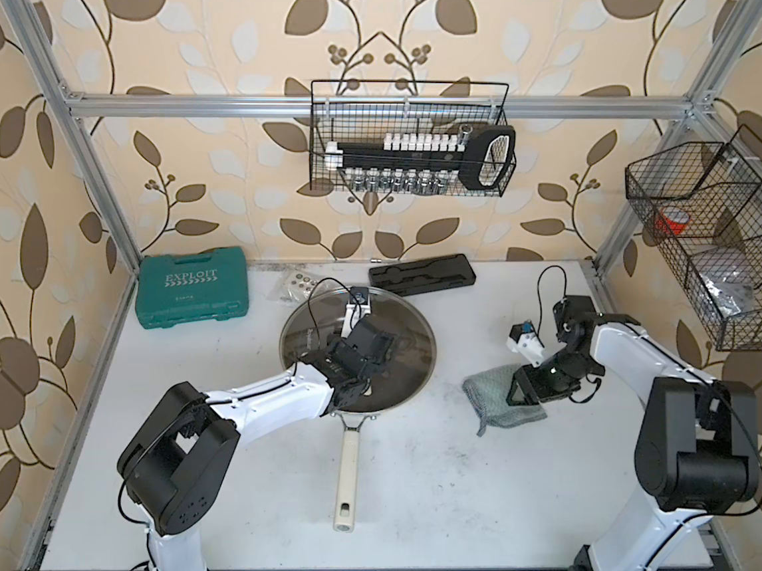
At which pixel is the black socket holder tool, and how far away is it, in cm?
(477, 157), 85.1 cm
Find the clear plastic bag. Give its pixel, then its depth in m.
(732, 291), 0.737 m
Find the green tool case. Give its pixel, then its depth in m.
(212, 282), 1.125 m
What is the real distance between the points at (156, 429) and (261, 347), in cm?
57.1
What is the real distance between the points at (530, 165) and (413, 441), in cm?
63.6
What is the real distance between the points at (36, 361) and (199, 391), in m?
0.551
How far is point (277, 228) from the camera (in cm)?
118.2
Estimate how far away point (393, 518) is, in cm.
84.6
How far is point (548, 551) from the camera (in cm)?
81.8
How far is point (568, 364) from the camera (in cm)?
78.5
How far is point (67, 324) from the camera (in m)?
0.984
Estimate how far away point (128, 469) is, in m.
0.500
